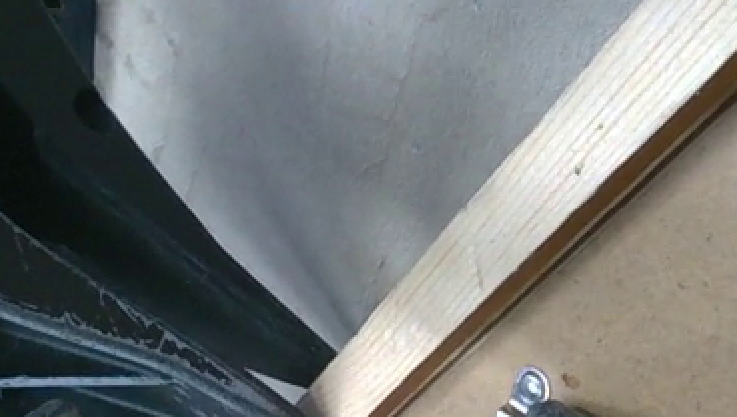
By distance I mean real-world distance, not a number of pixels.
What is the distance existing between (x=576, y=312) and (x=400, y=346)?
3.6cm

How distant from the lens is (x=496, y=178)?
0.472ft

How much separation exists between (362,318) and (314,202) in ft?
0.10

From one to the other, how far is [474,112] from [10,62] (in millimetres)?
86

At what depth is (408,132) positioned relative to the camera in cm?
18.7

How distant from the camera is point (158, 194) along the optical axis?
0.18 metres

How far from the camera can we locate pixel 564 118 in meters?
0.13

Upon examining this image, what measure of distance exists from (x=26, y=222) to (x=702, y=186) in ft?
0.42

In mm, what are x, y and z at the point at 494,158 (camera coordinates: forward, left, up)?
(170, -24, 9)

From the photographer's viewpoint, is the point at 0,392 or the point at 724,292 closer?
the point at 724,292

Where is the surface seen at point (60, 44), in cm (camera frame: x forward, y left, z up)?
(16.6, 5.8, 3.1)

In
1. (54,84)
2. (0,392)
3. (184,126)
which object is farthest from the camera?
(184,126)

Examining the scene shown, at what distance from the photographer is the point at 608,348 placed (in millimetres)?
141

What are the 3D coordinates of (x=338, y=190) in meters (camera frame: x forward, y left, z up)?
(0.208, 0.007, 0.004)

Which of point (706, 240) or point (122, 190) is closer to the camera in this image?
point (706, 240)

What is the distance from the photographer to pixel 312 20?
210 mm

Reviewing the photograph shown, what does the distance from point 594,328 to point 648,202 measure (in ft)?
0.07

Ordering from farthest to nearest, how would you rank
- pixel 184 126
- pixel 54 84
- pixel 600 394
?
pixel 184 126 > pixel 54 84 > pixel 600 394

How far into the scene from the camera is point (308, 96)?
0.700ft

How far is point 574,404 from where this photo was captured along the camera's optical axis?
0.482 ft

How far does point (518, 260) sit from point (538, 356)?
0.069 feet

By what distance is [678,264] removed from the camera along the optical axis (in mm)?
131
